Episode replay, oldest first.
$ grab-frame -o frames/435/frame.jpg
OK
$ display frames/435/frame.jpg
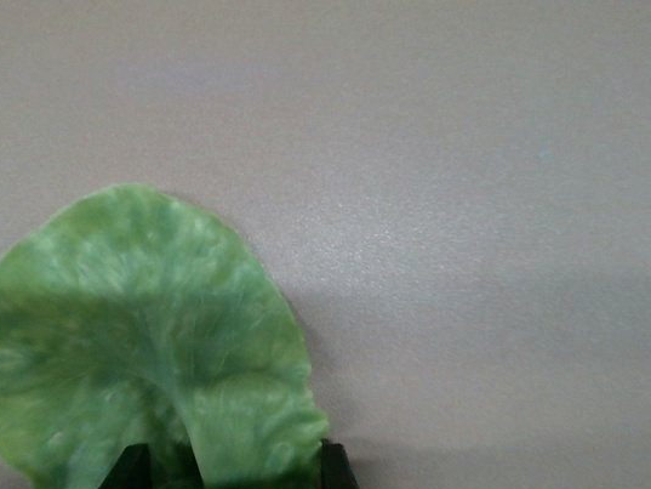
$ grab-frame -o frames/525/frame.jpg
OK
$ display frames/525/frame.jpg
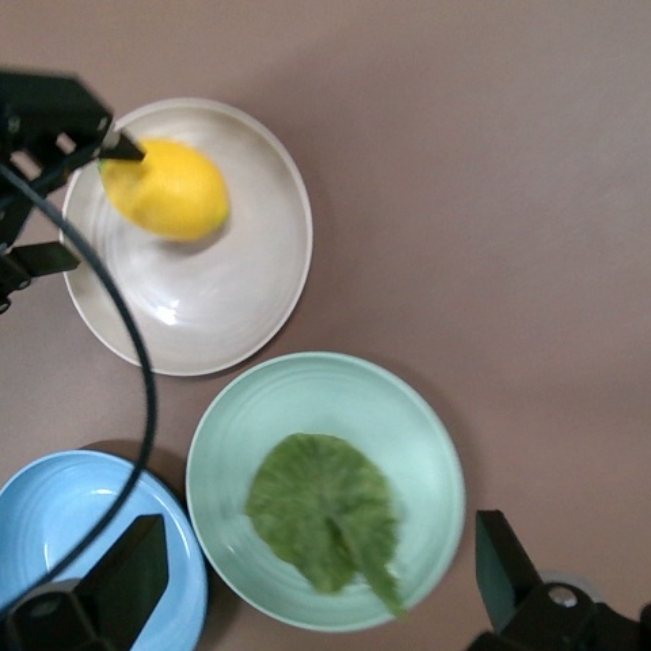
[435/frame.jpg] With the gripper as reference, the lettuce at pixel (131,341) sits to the left.
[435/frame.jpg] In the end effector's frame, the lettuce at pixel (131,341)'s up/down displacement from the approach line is 46 millimetres up.
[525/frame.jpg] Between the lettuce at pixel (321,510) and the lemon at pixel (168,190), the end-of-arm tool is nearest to the lettuce.
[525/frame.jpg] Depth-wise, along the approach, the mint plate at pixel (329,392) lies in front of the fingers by 209 millimetres.
